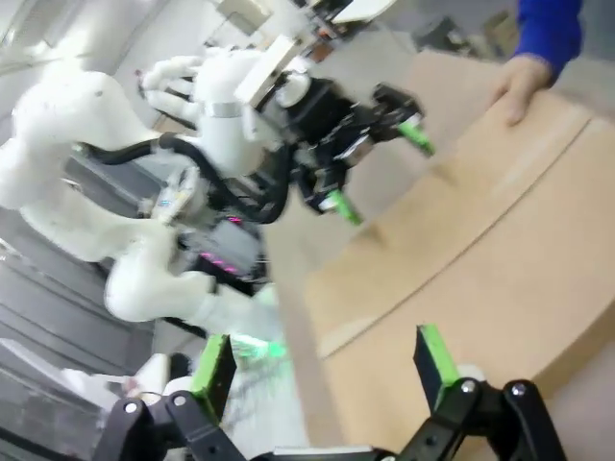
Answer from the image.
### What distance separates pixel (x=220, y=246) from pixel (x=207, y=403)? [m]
2.279 metres.

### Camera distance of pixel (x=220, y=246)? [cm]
231.6 centimetres.

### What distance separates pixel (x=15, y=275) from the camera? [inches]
95.0 inches.

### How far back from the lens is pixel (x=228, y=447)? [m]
0.080 metres.

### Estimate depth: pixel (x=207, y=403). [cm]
10.6 centimetres.

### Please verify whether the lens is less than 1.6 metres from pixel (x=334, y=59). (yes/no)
No.

